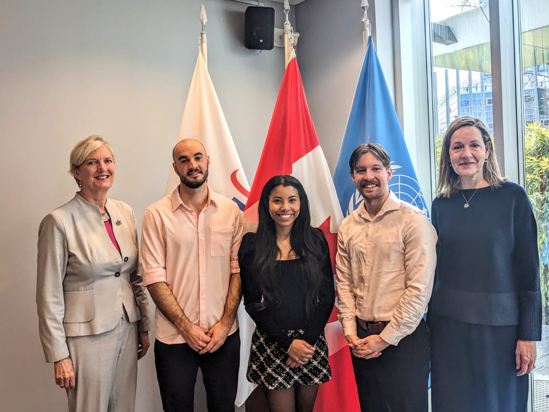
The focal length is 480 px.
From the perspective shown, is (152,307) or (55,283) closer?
(55,283)

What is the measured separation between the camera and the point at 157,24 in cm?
291

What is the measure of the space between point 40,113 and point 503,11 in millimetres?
2507

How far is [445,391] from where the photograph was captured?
198cm

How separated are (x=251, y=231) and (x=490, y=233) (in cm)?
104

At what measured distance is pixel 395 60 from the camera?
2.99 m

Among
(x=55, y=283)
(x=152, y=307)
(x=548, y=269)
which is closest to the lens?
(x=55, y=283)

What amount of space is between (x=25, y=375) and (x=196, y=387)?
100 centimetres

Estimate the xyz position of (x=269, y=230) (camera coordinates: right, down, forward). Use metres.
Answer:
(-0.02, 0.10, 2.05)

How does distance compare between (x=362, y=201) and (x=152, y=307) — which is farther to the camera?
(x=152, y=307)

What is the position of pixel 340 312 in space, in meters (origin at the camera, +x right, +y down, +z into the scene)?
(0.28, 0.44, 2.03)

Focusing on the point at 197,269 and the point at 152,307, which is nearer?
the point at 197,269

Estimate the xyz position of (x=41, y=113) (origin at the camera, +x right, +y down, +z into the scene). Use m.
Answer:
(-1.25, -0.50, 2.56)

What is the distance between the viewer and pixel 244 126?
10.7 feet

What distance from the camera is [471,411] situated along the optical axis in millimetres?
1929

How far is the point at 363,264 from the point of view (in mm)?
1988

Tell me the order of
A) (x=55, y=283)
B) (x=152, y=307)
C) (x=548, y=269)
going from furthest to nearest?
(x=152, y=307)
(x=548, y=269)
(x=55, y=283)

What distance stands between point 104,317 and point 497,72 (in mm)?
2252

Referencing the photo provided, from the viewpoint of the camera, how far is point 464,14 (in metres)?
2.73

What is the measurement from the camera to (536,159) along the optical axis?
2.47 metres

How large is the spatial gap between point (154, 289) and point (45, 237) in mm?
483

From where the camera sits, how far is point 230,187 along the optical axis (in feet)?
8.59

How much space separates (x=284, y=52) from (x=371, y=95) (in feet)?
3.48
